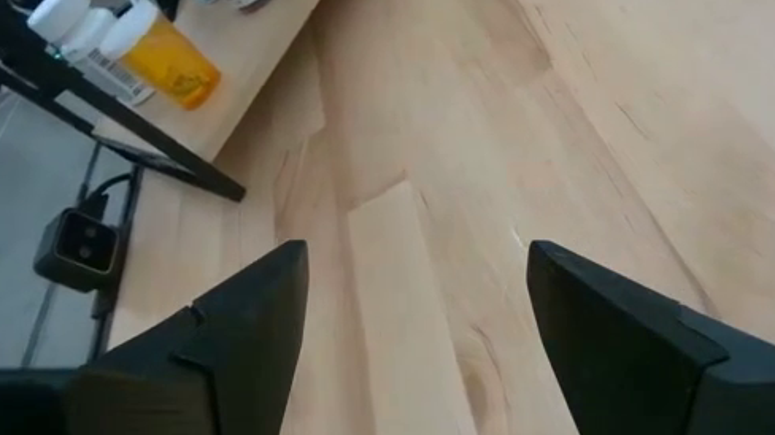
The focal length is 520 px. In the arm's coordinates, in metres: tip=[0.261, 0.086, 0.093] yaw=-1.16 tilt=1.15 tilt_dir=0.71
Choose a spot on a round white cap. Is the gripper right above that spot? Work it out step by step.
Round white cap: at (59, 11)
Spot straight below the gripper: (575, 391)
Error right in the image ≈ -0.258 m
Error up in the image ≈ 0.264 m
Image right, in the arm's axes = (cos(yaw), sin(yaw)) = (cos(-1.16), sin(-1.16)) = (0.399, -0.917)
Image up, in the arm's axes = (-sin(yaw), cos(yaw)) = (0.917, 0.399)
Move = error right × image right + error up × image up = -0.258 × (0.399, -0.917) + 0.264 × (0.917, 0.399) = (0.139, 0.342) m
Target = tip + move = (0.261, 0.086) + (0.139, 0.342) = (0.400, 0.428) m
Length of the move = √(0.139² + 0.342²) = 0.369 m
Lined up (within 0.02 m)? 0.369 ≥ 0.02, so no
